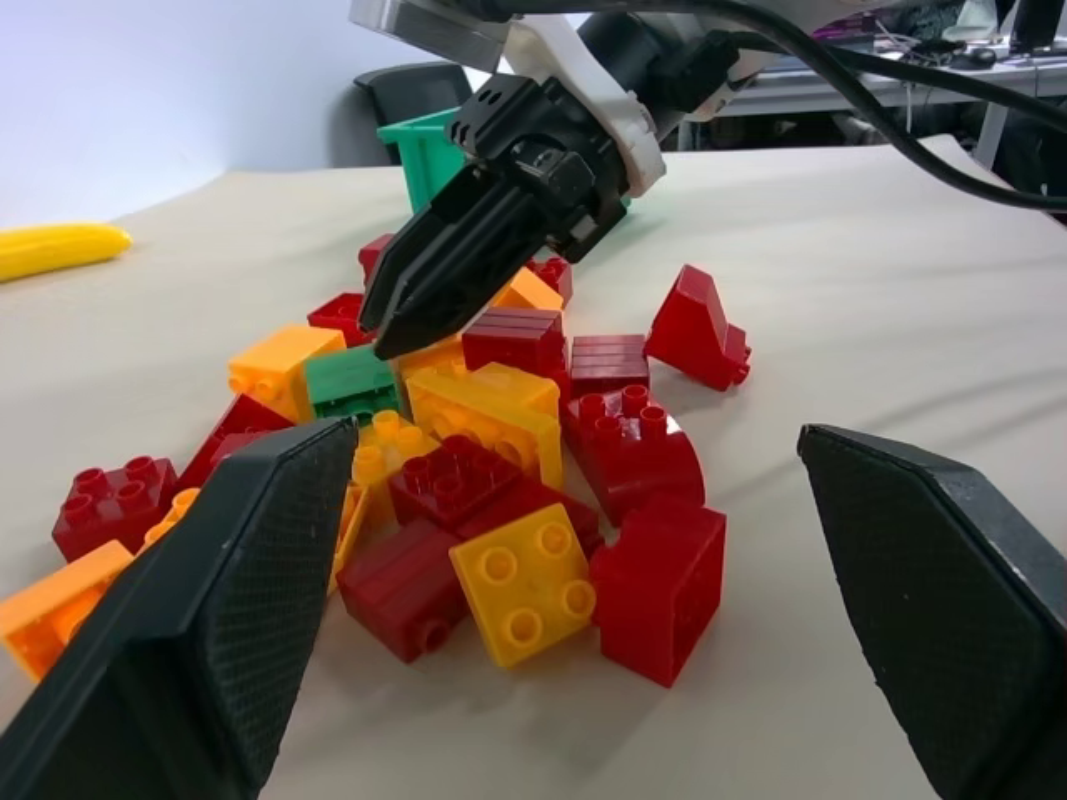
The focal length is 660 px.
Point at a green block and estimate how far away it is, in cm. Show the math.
Position in the image: (349, 379)
Edges: (307, 396), (393, 374)
Size in the image = √((393 − 307)² + (396 − 374)²) = 89 px
Actual size ≈ 3.4 cm
Distance = focal length × actual size / size in the image = 660 × 3.4 / 89 = 25.2 cm
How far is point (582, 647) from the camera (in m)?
0.18
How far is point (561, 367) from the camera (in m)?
0.27
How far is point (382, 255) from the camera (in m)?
0.25
